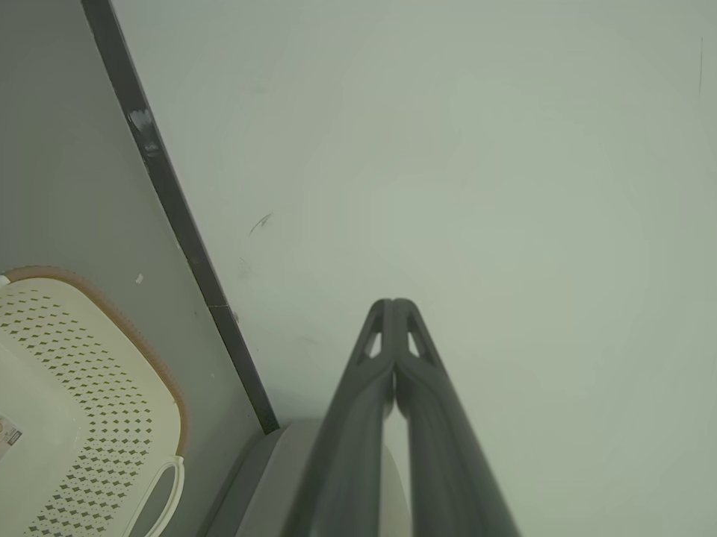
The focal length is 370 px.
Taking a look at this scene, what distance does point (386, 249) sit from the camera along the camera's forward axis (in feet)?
2.008

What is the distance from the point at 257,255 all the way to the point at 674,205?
2.193ft

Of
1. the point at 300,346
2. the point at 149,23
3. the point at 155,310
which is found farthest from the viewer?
the point at 300,346

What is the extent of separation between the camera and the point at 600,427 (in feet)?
2.247

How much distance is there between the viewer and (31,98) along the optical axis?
17.94 inches

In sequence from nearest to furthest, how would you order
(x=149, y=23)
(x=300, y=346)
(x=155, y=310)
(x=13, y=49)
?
(x=13, y=49), (x=149, y=23), (x=155, y=310), (x=300, y=346)

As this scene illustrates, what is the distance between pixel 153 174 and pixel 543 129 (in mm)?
614

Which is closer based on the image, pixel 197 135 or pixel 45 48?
pixel 45 48

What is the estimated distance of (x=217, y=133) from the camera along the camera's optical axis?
1.928 ft

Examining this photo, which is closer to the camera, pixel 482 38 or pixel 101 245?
pixel 482 38

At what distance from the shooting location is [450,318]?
64.7 cm

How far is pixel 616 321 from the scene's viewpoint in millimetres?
569

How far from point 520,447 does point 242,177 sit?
774 mm

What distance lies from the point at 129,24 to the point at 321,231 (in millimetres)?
409

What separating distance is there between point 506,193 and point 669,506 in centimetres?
86.2

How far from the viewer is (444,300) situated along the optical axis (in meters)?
0.632

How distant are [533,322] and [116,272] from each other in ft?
2.171

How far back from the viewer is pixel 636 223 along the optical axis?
488 millimetres

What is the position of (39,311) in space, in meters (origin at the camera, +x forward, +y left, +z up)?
(0.390, 0.321, -0.043)

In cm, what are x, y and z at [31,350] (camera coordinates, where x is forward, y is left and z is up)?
(42.6, 35.9, -9.1)

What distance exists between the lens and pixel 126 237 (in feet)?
1.917

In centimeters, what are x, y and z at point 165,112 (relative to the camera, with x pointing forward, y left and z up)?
(59.1, 30.2, 24.5)

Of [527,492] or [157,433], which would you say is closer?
[157,433]
